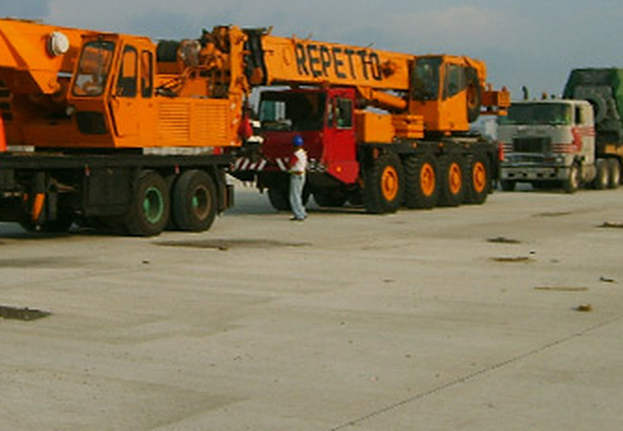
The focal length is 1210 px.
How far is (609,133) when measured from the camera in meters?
38.5

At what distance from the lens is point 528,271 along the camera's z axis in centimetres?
1550

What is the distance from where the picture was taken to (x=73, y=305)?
1201cm

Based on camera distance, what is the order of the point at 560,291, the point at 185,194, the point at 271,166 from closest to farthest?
1. the point at 560,291
2. the point at 185,194
3. the point at 271,166

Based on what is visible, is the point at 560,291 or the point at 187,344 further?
the point at 560,291

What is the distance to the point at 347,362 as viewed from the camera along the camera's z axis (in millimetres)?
9399

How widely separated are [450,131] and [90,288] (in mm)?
17292

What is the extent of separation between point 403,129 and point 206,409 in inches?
807

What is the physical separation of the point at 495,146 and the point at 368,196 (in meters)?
6.06

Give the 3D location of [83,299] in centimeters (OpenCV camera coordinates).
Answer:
(-235, 86, 1241)

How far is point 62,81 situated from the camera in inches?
737

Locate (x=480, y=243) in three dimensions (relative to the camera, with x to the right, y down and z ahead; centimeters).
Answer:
(267, 44, 1936)

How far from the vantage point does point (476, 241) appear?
19699mm

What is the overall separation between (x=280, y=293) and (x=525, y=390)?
495 cm

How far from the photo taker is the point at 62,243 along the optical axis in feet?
61.5

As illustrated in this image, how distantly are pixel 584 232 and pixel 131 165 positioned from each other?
27.2ft

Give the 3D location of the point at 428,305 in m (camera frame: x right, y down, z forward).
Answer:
(1.18, 0.91, 12.41)

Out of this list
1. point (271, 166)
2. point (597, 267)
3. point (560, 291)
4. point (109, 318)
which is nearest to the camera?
point (109, 318)

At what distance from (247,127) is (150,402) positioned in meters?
15.9

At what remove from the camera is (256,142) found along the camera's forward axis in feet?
78.8

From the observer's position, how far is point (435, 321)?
447 inches

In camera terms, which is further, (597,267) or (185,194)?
(185,194)

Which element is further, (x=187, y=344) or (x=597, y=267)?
(x=597, y=267)
